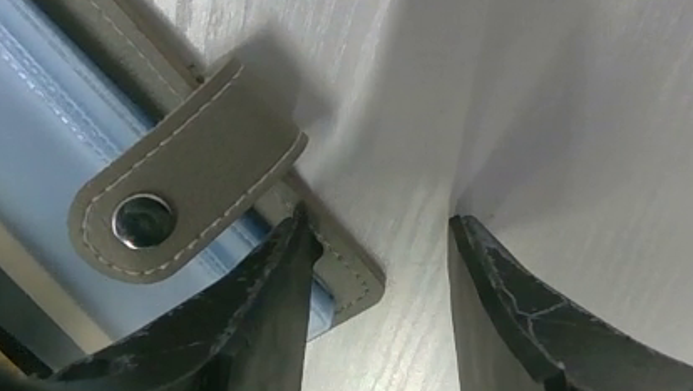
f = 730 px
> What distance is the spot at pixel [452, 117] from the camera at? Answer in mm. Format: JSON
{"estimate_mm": 138}
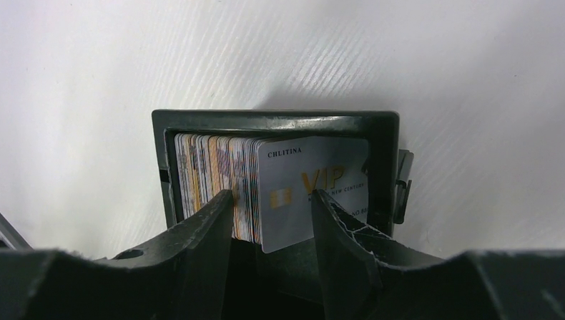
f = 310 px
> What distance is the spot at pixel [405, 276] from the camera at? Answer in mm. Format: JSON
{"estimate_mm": 45}
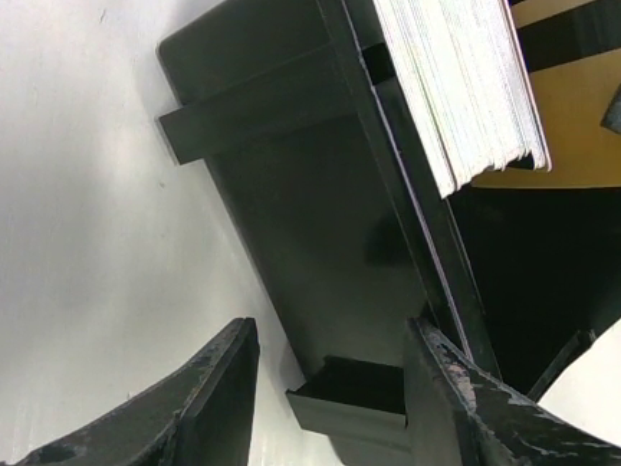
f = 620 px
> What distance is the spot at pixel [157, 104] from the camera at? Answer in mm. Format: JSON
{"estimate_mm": 172}
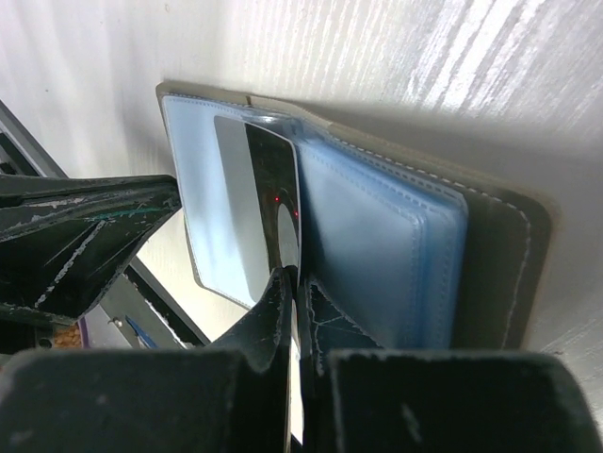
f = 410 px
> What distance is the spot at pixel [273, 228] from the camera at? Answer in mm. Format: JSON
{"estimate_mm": 152}
